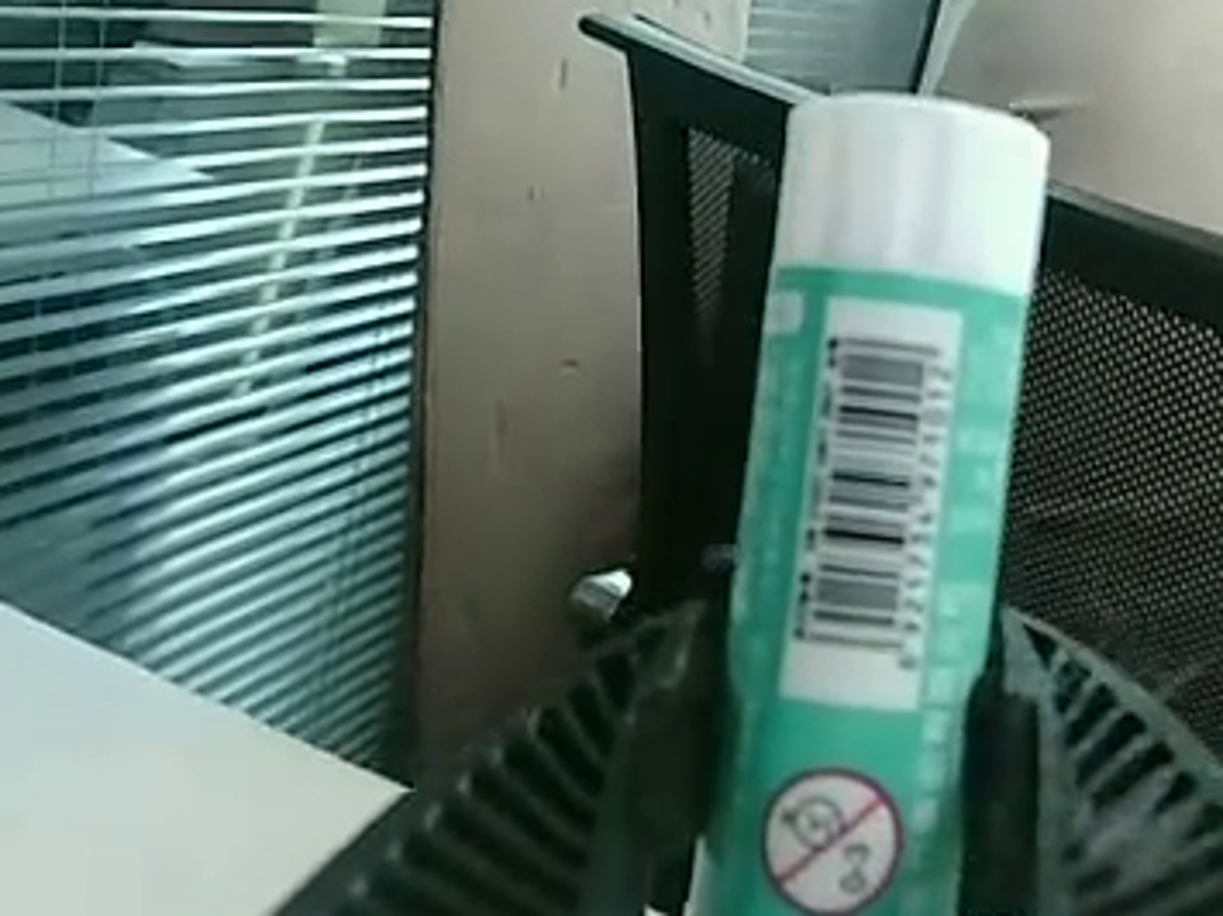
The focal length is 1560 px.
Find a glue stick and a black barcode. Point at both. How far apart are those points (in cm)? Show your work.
Glue stick: at (825, 907), depth ≈ 12.6 cm
Black barcode: at (883, 425), depth ≈ 12.6 cm
Offset across the image ≈ 3.9 cm
Depth offset = 12.6 - 12.6 = 0.0 cm
Total distance = √(offset across the image² + depth offset²) = √(3.9² + 0.0²) = 3.9 cm
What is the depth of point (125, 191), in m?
0.810
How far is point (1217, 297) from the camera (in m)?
0.516
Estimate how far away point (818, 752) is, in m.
0.126
